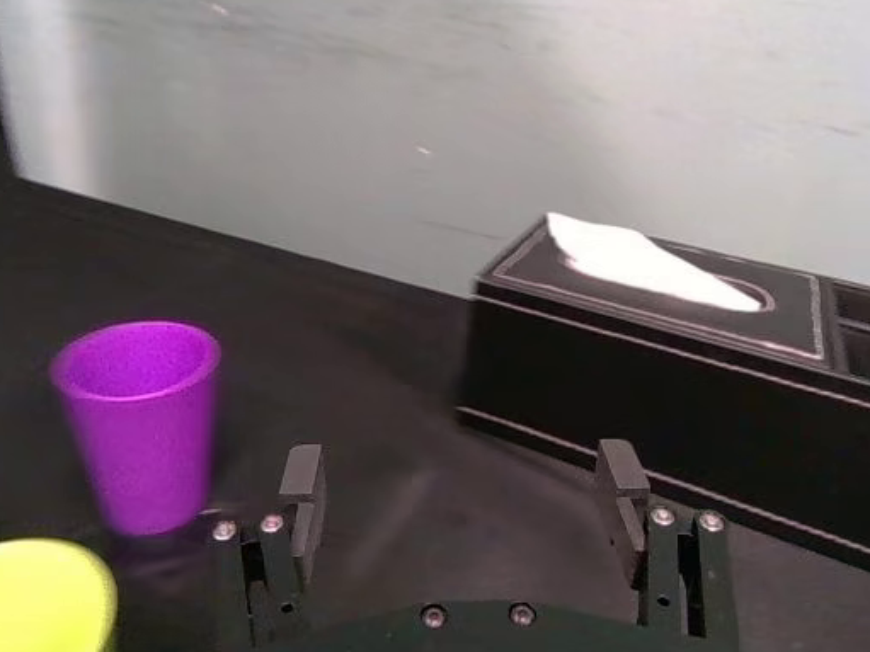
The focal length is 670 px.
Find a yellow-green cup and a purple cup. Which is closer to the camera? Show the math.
Yellow-green cup: at (40, 596), depth ≈ 19.2 cm
Purple cup: at (142, 460), depth ≈ 27.8 cm
Compare the depths: 19.2 < 27.8
Closer: yellow-green cup
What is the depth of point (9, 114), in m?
1.039
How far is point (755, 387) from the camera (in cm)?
30.7
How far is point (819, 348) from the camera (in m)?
0.312
